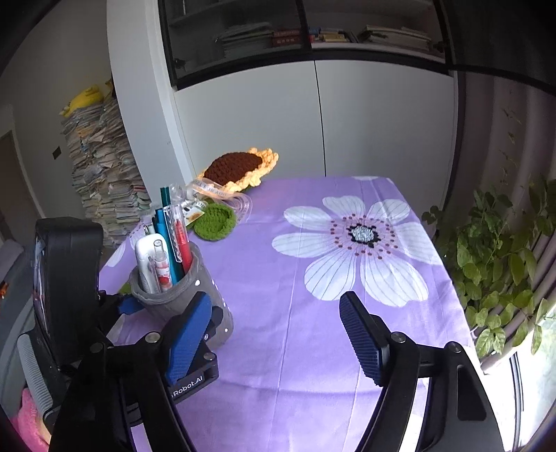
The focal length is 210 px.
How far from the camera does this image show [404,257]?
0.251 metres

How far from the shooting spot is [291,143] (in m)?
0.695

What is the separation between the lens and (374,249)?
0.272 m

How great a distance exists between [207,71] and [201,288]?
75.9 centimetres

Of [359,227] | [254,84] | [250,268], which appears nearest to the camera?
[250,268]

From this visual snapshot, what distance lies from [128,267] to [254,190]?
0.305 m

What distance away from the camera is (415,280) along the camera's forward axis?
8.59 inches

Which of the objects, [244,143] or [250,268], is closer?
[250,268]

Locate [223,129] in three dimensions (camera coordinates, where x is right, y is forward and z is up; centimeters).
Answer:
(-19.3, 69.0, 39.0)

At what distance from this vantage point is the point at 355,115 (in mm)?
590

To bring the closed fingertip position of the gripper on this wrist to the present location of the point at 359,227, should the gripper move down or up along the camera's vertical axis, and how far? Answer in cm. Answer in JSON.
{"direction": "up", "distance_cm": 5.2}

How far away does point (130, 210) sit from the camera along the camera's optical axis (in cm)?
104.8

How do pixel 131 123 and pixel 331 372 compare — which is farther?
pixel 131 123

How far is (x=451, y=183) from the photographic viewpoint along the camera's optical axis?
64.7 centimetres

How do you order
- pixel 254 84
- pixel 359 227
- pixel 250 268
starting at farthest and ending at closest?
pixel 254 84 → pixel 359 227 → pixel 250 268

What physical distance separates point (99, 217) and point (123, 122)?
85.7 cm

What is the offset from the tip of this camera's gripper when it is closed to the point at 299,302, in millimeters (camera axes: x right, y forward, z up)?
(24, 99, -35)

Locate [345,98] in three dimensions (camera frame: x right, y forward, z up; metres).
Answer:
(0.224, 0.560, 0.447)

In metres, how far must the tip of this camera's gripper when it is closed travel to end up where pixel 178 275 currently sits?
0.083

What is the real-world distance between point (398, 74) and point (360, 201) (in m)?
0.528

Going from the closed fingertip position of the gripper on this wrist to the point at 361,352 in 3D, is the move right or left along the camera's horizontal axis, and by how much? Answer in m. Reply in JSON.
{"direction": "right", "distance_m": 0.036}

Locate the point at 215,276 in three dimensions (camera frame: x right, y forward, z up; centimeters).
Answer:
(-8.2, 27.8, -5.2)

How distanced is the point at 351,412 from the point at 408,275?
17.3 centimetres

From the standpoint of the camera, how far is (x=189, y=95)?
60.9 centimetres

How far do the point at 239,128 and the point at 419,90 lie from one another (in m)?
0.657

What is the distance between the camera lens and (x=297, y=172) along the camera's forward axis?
30.04 inches

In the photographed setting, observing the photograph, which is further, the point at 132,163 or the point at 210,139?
the point at 132,163
